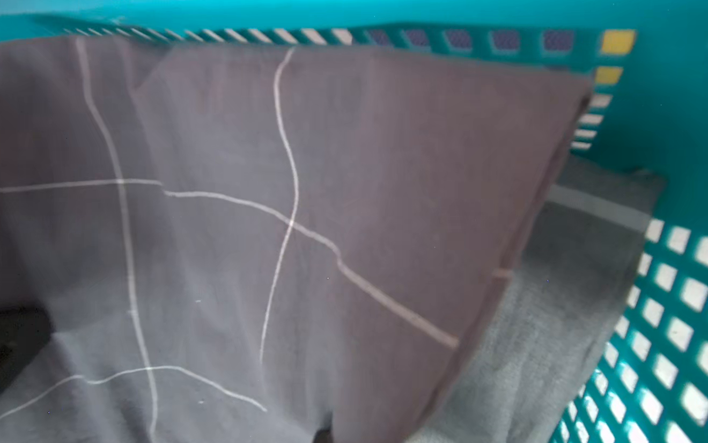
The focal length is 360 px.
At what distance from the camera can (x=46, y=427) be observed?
169mm

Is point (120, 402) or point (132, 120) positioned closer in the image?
point (132, 120)

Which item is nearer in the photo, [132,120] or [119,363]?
[132,120]

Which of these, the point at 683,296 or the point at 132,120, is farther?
the point at 132,120

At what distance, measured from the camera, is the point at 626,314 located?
128mm

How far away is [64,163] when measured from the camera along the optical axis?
0.447 ft

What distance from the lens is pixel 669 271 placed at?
4.31 inches

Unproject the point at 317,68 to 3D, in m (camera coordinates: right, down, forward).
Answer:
(-0.009, -0.034, 0.090)

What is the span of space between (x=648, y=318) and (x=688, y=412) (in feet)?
0.10

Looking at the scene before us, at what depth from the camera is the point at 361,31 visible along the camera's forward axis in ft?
0.30

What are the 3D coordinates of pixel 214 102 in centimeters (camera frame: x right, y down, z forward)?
(-3.9, -3.1, 10.5)

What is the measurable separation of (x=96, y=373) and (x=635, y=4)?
0.762 ft

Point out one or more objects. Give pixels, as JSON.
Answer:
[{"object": "lighter grey cloth", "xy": [532, 343]}]

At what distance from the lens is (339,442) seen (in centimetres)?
7.7

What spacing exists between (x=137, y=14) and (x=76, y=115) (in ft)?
0.14

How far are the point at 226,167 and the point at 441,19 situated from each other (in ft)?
0.23

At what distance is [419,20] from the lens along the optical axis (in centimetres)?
8.9

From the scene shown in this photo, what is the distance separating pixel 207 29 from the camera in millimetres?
111
